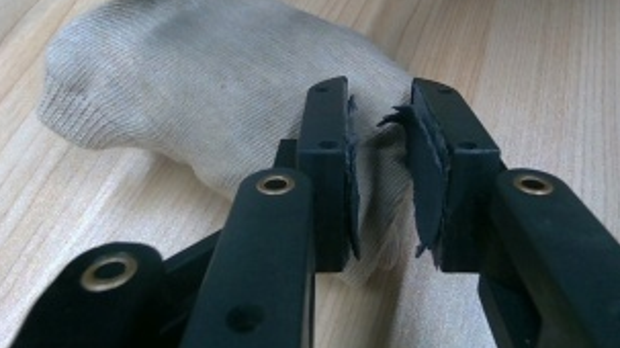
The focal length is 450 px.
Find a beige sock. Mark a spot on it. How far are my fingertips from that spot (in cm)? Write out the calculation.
Where the fingertips would meet: at (387, 133), depth ≈ 11.2 cm
Beige sock: at (183, 68), depth ≈ 10.1 cm
Ahead = object depth − fingertip depth = 10.1 − 11.2 = -1.1 cm
Right of the fingertips ≈ -4.7 cm
Down from the fingertips ≈ -1.5 cm
Straight-line distance = √(ahead² + right² + down²) = √((-1.1)² + (-4.7)² + (-1.5)²) = 5.1 cm
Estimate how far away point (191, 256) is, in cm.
6.8
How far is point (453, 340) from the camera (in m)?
0.102
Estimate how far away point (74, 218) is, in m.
0.116
